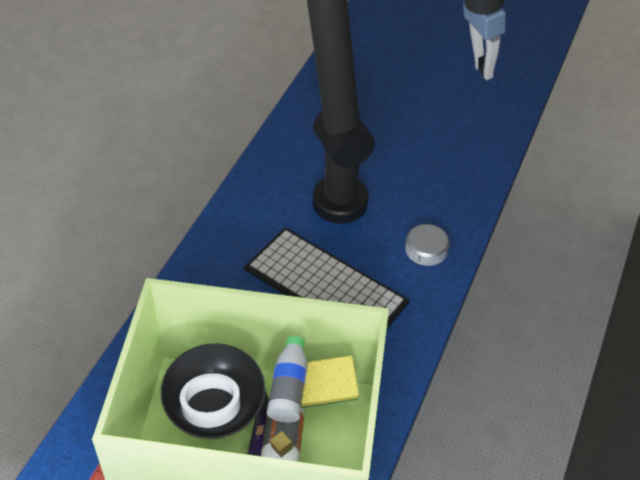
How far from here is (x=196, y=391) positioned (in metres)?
1.524

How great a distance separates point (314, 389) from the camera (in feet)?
5.000

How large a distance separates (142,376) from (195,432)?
0.578 ft

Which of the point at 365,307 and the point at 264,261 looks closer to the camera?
the point at 365,307

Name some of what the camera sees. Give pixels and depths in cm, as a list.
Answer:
- bowl (213,397): 152.7 cm
- cube (281,444): 143.9 cm

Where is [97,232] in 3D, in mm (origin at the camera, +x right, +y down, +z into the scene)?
(-693, -23, 2991)

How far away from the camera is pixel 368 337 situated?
5.251ft

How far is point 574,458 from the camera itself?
2.332 metres

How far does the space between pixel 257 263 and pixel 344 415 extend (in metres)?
0.366

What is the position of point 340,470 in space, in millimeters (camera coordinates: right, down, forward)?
(29, 327, 1361)

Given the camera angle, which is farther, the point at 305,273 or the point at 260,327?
the point at 305,273

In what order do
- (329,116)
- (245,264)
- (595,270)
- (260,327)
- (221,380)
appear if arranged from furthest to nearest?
(595,270), (245,264), (329,116), (260,327), (221,380)

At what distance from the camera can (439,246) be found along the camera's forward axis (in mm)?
1881

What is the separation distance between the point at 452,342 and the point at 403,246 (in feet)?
2.931

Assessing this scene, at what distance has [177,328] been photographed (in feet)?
5.450

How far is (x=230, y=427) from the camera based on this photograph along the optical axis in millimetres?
1490

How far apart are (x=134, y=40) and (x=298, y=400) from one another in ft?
8.076

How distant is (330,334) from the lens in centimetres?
161.0
